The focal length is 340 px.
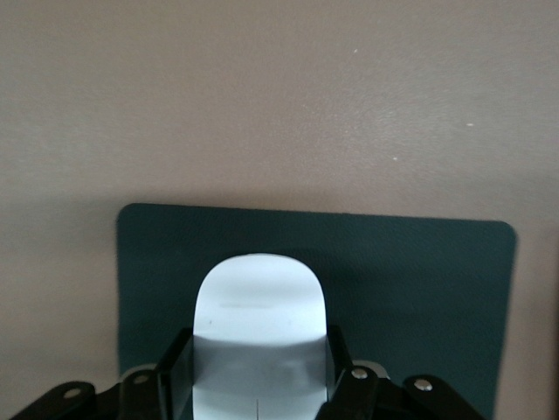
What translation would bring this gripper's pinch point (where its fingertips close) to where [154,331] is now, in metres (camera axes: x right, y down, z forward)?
(-0.059, 0.001, 0.018)

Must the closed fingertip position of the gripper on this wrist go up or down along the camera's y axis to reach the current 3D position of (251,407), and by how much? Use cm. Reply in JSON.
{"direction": "down", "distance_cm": 2.1}

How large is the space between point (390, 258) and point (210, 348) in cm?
9.8

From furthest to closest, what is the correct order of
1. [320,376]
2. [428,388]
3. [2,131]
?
[2,131]
[320,376]
[428,388]

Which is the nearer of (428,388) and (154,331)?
(428,388)

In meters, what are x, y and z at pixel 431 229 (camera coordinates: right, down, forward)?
(0.076, 0.008, 0.171)

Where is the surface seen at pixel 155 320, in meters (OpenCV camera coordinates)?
(-0.068, 0.058, 0.182)

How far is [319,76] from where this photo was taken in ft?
0.53

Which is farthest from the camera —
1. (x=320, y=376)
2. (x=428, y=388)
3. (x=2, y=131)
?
(x=2, y=131)

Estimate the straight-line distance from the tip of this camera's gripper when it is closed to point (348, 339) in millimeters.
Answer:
49

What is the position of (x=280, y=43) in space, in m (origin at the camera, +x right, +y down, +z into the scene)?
(-0.001, -0.081, 0.161)

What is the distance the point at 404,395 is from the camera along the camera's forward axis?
0.348 ft

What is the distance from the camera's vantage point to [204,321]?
147mm

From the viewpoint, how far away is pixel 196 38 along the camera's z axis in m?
0.16

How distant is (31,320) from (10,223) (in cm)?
5.4

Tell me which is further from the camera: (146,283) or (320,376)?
(146,283)

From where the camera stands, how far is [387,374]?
182 mm

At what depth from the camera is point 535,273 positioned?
0.566ft

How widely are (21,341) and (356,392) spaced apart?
0.18 m

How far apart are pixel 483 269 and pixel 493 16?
122 mm

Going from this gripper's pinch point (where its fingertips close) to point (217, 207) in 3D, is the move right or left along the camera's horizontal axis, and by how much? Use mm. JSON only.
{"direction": "left", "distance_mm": 23}

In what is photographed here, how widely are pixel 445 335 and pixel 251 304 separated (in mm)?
107

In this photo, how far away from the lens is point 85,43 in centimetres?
16.3

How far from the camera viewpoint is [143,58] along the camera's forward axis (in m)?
0.16

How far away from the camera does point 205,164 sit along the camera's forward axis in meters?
0.17

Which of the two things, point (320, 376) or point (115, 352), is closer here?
point (320, 376)

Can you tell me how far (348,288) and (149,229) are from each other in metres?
0.11
